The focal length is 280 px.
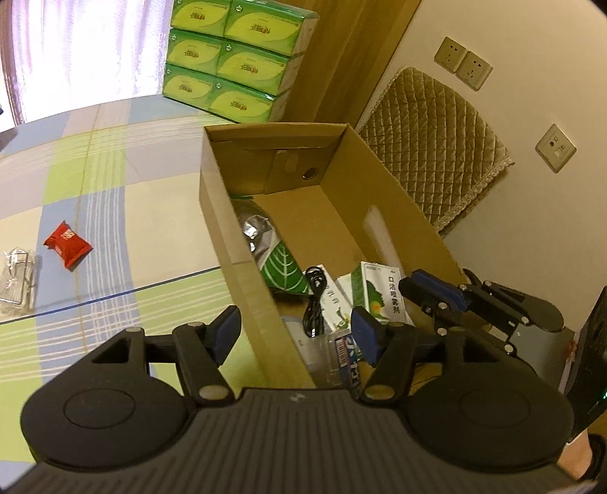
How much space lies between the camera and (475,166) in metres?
0.562

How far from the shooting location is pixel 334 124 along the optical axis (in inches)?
14.61

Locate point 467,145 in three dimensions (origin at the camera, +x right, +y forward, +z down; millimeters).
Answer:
(416, 573, -237)

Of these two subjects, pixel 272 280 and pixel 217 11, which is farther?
pixel 217 11

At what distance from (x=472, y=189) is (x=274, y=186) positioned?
19.09 inches

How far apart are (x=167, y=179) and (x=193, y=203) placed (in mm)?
64

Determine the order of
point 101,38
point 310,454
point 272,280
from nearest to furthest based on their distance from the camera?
point 310,454 → point 272,280 → point 101,38

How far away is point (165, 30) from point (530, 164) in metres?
1.493

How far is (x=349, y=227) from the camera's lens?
0.435 meters

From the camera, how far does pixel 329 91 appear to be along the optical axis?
75.6 cm

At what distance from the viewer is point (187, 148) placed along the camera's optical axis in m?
0.441

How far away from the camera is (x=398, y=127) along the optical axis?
2.389ft

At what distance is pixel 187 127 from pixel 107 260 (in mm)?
300

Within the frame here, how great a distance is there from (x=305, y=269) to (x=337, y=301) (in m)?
0.073

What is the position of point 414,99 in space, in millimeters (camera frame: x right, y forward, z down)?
(321, 662, -395)

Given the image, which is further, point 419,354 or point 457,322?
point 457,322

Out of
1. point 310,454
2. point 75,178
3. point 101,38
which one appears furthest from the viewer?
point 101,38

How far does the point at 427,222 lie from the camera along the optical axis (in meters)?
0.302

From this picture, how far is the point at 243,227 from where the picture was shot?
1.071 feet

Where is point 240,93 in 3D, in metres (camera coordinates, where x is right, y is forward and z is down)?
(-0.106, 0.464, -0.276)

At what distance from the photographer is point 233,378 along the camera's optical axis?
26.9 cm

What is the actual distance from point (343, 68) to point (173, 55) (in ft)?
1.580

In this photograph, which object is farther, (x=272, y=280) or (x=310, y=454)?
(x=272, y=280)
